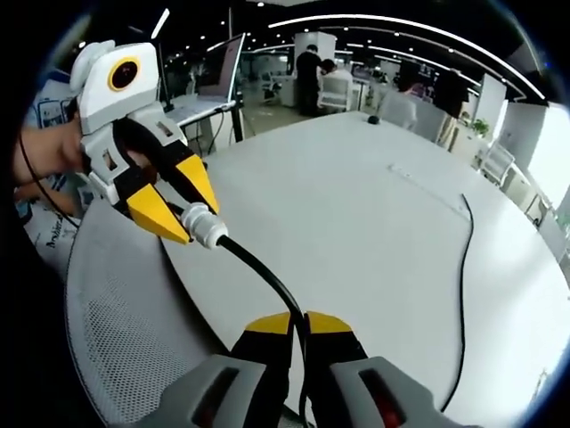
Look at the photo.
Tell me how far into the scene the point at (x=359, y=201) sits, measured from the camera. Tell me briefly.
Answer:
Around 15.3in.
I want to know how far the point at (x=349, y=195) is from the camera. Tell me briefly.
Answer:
The depth is 15.8in.
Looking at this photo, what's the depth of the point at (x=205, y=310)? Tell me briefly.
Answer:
About 8.9in from the camera.
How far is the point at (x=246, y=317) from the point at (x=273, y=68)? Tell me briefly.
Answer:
Just about 210.2in.
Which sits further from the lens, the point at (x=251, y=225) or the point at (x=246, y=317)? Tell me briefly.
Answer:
The point at (x=251, y=225).
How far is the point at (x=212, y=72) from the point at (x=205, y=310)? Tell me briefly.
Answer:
29.2in
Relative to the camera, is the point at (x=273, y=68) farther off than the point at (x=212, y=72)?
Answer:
Yes
